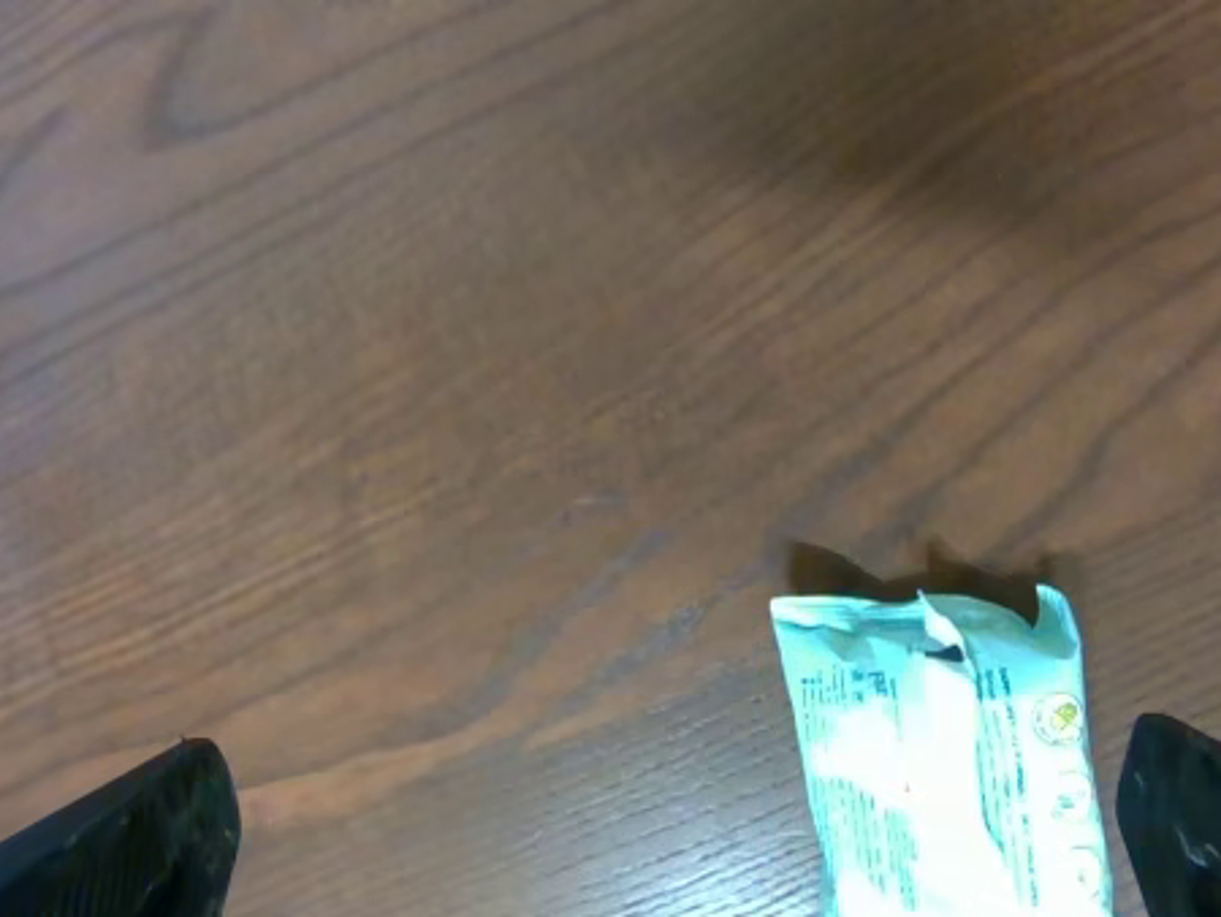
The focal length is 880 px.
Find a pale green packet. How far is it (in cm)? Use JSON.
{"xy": [940, 695], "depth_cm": 21.9}
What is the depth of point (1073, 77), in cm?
23.9
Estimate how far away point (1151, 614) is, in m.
0.230
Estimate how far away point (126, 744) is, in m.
0.316
